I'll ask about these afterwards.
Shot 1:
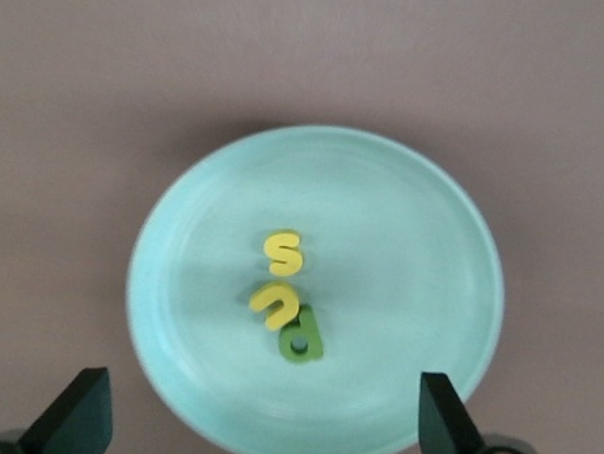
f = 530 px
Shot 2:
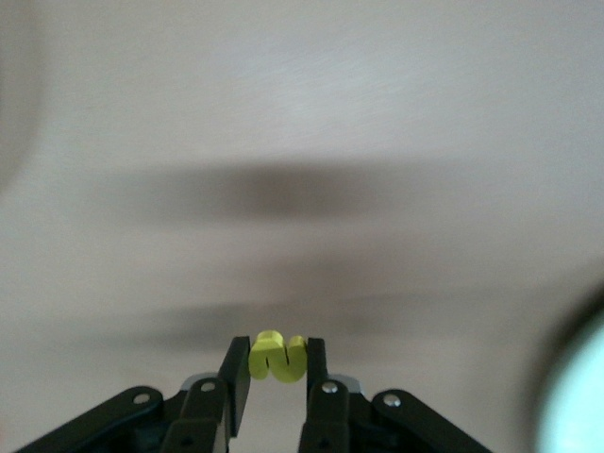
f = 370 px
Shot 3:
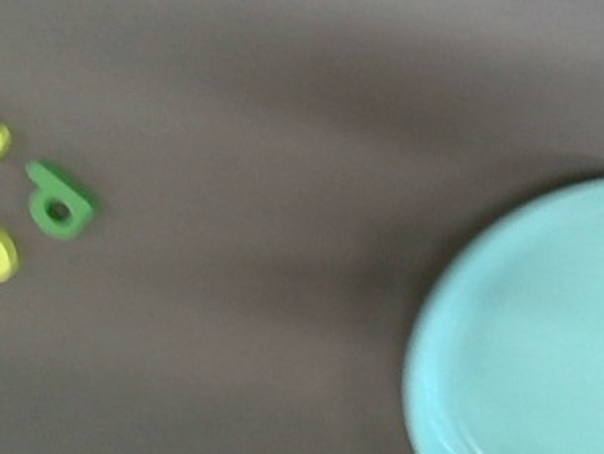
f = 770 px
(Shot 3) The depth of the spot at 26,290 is 37.8 centimetres.
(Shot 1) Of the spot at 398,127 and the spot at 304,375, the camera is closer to the spot at 398,127.
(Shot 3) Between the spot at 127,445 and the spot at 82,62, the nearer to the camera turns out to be the spot at 82,62.
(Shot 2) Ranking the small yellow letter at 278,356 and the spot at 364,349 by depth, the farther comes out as the spot at 364,349.
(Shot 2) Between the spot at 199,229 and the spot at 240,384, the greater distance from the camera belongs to the spot at 199,229.
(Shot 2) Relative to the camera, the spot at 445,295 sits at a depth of 20.2 centimetres.
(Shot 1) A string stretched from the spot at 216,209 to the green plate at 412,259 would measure 11.1 centimetres.
